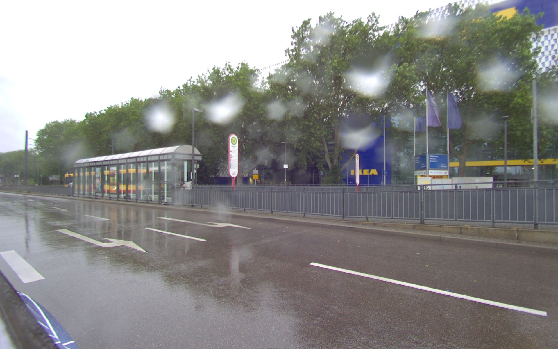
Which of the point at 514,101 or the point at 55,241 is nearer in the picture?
the point at 55,241

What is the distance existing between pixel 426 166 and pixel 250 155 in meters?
23.6

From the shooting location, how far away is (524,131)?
26.1 metres

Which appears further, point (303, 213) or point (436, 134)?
point (436, 134)

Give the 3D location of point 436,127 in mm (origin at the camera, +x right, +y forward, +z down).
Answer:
(19767, 35336, -5445)

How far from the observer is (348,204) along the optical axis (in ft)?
27.7

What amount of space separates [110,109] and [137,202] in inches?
2170

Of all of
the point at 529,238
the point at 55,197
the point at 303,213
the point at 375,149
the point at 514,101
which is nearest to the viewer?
the point at 529,238

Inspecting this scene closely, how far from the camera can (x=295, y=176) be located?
60315 mm

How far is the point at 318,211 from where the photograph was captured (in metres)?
9.11

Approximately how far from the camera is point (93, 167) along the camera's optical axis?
80.1ft

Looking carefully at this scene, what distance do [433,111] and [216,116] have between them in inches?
1083

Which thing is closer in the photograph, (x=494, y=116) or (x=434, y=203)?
(x=434, y=203)

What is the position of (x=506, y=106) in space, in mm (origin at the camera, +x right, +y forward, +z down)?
(22682, 28431, -6401)

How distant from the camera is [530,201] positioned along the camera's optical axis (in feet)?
19.2

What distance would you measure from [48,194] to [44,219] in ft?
80.6

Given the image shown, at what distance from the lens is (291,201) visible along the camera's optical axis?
9775 millimetres

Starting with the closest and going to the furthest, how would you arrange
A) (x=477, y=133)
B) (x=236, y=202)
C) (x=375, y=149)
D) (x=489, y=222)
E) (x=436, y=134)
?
(x=489, y=222)
(x=236, y=202)
(x=477, y=133)
(x=436, y=134)
(x=375, y=149)

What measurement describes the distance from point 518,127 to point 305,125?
19364 mm

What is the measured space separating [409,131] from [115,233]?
108 ft

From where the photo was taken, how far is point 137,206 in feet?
52.1

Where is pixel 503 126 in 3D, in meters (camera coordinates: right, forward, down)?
(22.19, 28.15, -4.46)

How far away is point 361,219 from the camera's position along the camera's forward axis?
837cm
